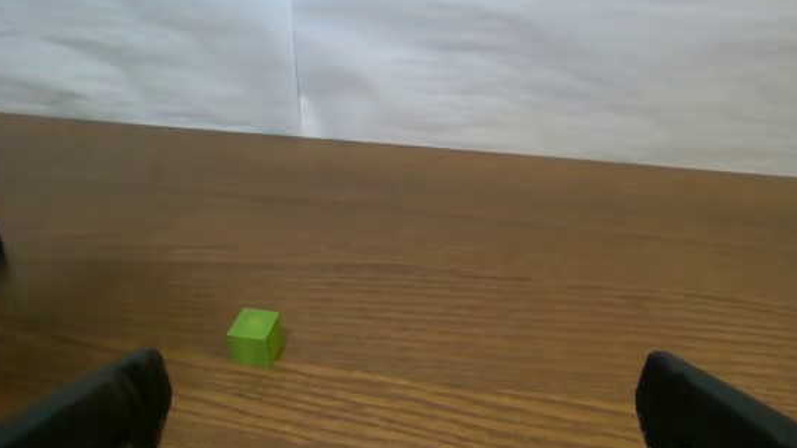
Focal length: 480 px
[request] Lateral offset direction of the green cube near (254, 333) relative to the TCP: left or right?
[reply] left
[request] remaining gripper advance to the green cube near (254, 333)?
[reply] 163mm
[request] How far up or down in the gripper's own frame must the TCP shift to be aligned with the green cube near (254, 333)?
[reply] down by 130mm
